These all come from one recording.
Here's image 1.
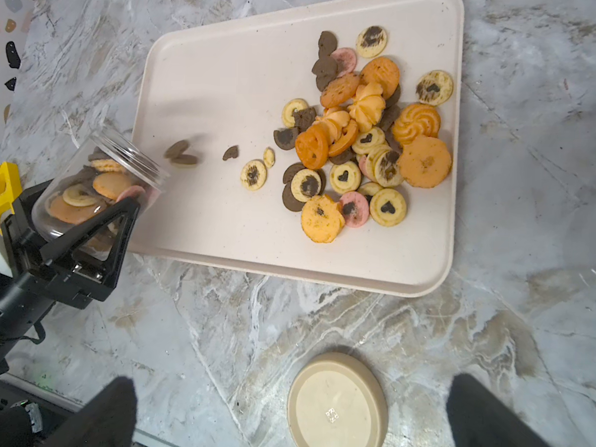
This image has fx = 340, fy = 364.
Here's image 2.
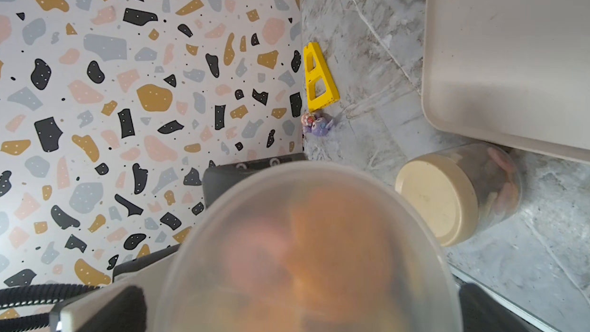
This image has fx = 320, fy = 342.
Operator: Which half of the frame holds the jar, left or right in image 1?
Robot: left
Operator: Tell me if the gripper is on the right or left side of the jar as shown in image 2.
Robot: left
